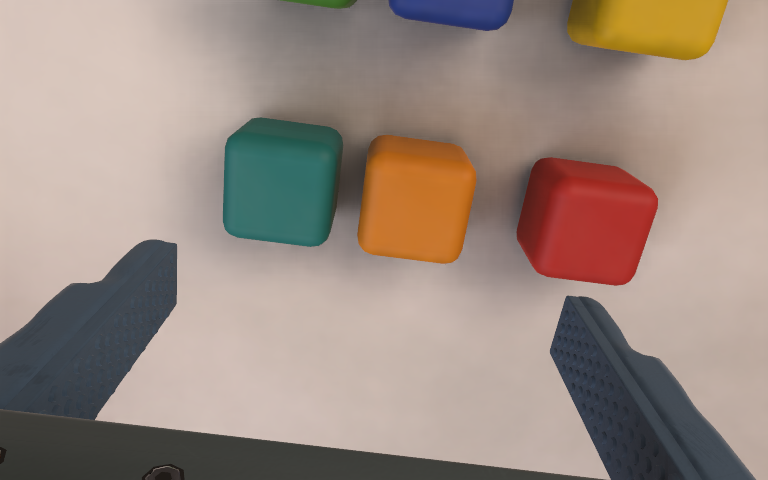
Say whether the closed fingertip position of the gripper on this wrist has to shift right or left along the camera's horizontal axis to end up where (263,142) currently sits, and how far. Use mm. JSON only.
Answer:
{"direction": "left", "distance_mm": 46}

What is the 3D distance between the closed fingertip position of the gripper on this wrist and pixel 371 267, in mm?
138

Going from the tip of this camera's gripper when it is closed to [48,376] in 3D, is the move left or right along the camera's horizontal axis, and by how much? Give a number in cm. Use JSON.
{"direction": "left", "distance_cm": 5.5}

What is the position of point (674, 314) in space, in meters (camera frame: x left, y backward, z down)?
(-0.162, -0.312, 0.041)

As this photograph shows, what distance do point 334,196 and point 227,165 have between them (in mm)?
47

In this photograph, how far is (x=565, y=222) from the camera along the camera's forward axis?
240 millimetres

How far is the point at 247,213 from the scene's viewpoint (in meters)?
0.239

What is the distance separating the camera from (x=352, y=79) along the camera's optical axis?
0.264m

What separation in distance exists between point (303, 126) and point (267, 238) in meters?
0.055

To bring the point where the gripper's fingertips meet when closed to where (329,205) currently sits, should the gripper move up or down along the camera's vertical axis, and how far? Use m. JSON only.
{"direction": "up", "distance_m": 0.032}

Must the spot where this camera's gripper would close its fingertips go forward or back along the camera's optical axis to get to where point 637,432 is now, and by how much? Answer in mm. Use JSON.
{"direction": "back", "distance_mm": 48}

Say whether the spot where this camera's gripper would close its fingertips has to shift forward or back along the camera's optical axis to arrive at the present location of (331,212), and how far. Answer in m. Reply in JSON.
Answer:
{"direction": "forward", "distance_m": 0.082}

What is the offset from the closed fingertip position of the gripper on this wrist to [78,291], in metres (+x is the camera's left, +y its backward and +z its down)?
(0.064, 0.039, -0.006)

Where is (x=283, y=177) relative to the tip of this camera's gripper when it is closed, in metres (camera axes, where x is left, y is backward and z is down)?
(0.038, -0.070, -0.043)

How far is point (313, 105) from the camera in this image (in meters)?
0.269

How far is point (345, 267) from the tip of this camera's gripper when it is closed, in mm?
139

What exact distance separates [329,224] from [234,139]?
5.3 centimetres

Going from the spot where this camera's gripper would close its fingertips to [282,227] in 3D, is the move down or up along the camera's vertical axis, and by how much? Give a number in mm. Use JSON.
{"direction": "up", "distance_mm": 23}

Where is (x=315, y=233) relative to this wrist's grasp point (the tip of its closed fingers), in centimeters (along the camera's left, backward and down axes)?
(2.6, -8.0, -2.0)

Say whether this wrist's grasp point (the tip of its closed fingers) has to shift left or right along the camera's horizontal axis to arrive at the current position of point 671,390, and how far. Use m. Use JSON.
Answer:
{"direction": "right", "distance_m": 0.067}
